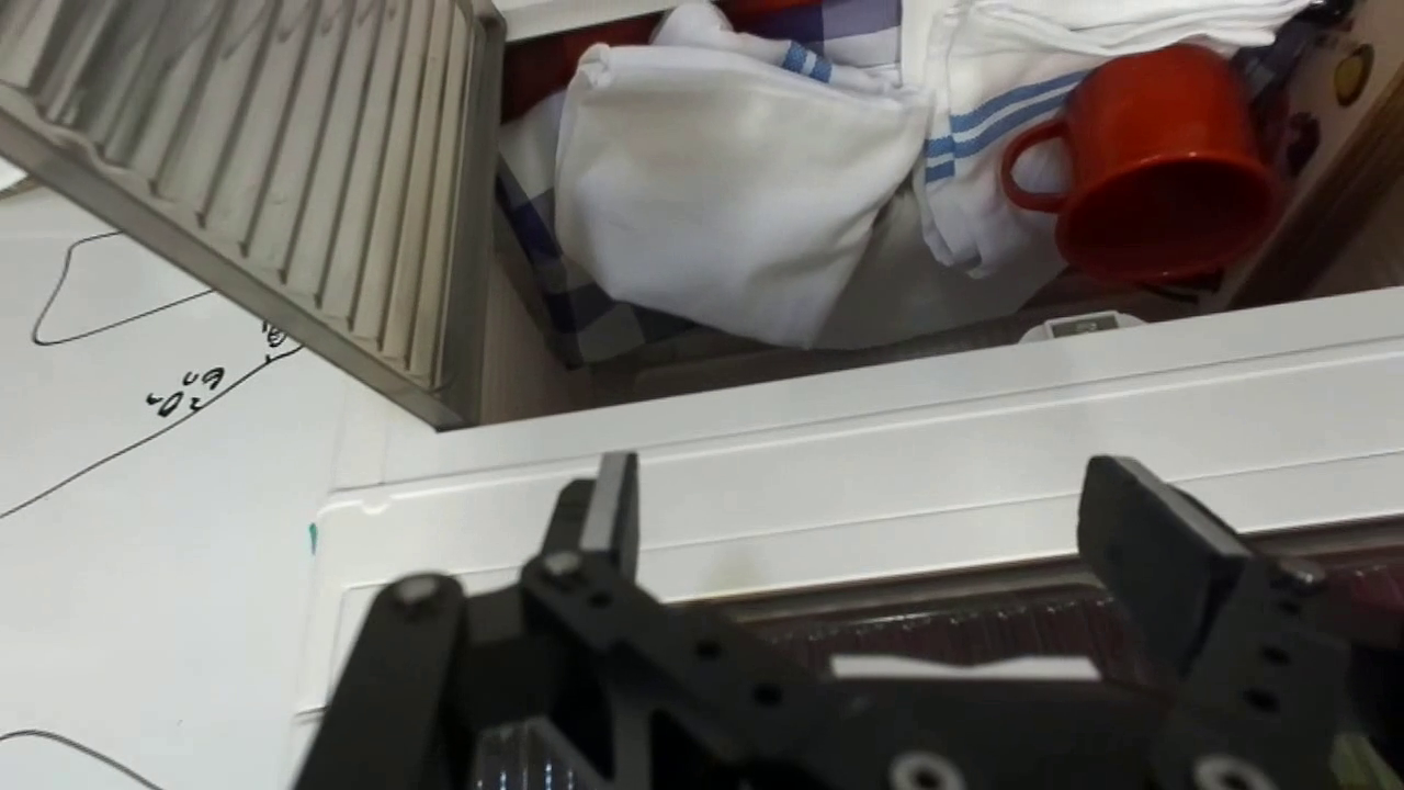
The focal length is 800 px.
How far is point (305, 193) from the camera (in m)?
0.216
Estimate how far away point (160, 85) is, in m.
0.179
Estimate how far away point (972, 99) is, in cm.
38.3
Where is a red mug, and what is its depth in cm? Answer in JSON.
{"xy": [1163, 155], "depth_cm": 33.6}
